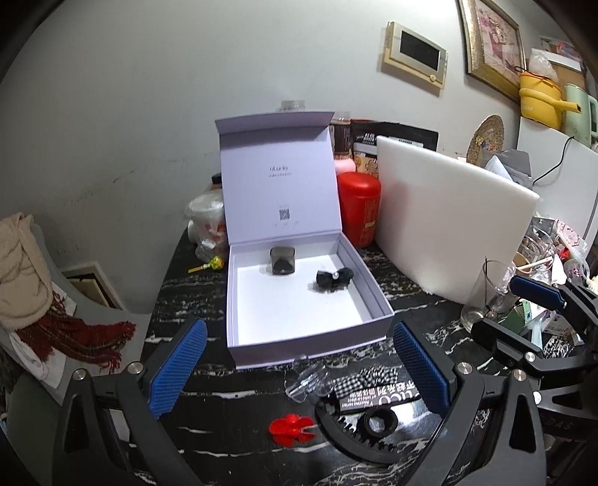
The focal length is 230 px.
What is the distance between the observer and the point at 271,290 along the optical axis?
408 millimetres

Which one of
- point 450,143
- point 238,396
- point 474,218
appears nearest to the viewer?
point 238,396

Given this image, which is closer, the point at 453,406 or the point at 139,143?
the point at 453,406

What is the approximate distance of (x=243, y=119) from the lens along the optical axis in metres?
0.361

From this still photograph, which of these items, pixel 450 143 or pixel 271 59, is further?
pixel 450 143

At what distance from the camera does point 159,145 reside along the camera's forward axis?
490mm

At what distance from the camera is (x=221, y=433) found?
0.205m

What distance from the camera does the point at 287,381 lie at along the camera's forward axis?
271 mm

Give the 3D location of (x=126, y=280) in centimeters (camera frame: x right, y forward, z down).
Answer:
(-66.3, 70.5, 10.8)

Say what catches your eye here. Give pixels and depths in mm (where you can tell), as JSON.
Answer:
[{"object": "clear clip", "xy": [307, 381]}, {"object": "red canister", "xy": [359, 209], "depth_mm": 444}, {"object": "black bow clip", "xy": [333, 279], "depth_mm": 388}, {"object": "white board", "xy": [449, 224], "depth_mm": 317}, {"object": "drinking glass", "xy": [490, 295]}, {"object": "black gear", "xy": [379, 424], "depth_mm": 212}]

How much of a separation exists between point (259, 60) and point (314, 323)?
1.986 feet

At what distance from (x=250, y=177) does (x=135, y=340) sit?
0.666 meters

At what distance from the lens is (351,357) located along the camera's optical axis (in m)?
0.297

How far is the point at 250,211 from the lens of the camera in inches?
16.71

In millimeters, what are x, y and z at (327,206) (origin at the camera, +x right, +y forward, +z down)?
(59, 447, -92)

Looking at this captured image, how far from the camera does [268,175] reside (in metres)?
0.422

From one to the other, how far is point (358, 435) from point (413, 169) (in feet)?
1.317

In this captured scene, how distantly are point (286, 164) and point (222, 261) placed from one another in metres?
0.235
